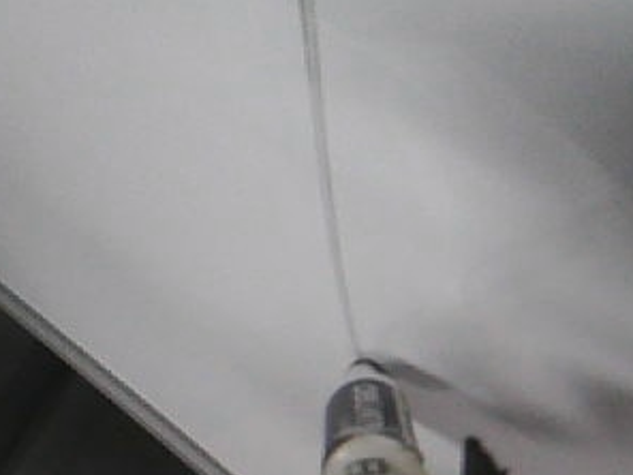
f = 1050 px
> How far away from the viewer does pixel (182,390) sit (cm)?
32.5 centimeters, roughly.
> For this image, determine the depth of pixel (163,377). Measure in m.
About 0.330 meters.
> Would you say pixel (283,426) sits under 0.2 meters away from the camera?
no
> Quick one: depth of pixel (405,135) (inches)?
It's roughly 6.0 inches from the lens.
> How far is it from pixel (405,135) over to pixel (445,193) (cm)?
About 1.0 centimeters.
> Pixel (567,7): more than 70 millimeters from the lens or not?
yes
